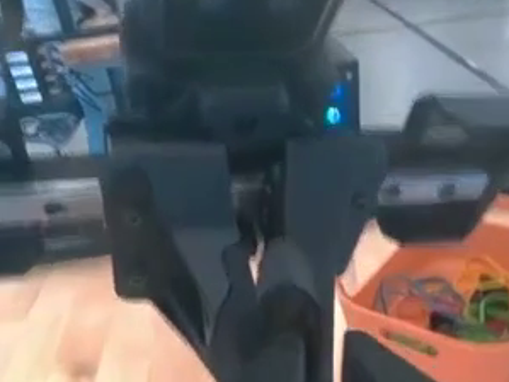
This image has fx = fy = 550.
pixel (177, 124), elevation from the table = 28.7 centimetres
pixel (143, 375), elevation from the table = 0.0 centimetres
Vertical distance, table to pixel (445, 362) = 5.4 centimetres
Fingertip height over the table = 25.8 centimetres
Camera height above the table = 33.7 centimetres
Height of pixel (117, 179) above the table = 28.2 centimetres
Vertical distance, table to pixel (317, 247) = 26.0 centimetres
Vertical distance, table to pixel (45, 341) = 0.0 centimetres
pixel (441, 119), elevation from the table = 27.4 centimetres
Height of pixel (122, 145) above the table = 28.7 centimetres
